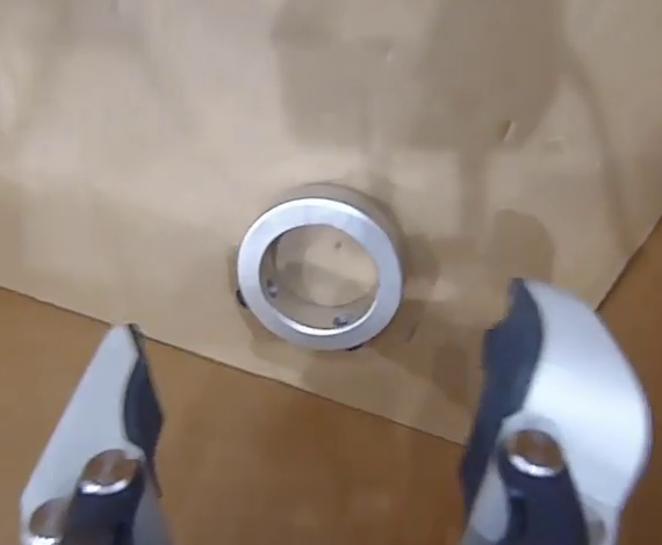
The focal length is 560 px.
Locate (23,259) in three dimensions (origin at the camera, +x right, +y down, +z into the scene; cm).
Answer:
(-11.1, -0.4, 19.7)

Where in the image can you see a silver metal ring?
[321,264]

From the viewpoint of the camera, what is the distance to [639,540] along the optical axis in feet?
0.368

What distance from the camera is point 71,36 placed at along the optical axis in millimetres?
159

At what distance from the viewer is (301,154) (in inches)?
6.42

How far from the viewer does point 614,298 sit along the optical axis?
0.161 meters

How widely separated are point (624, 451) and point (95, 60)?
0.536 feet

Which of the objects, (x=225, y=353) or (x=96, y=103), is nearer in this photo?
(x=96, y=103)

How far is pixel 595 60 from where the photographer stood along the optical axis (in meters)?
0.139

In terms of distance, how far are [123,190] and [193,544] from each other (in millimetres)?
110

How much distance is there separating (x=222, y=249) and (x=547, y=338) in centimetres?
12.1

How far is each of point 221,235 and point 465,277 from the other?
78 mm

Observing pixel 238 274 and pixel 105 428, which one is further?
pixel 238 274

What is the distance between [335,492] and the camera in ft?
0.557

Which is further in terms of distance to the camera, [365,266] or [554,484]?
[365,266]

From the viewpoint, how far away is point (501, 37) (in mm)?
141

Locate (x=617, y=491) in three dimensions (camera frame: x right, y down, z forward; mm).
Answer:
(40, 31, 74)

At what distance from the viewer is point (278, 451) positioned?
0.178 m
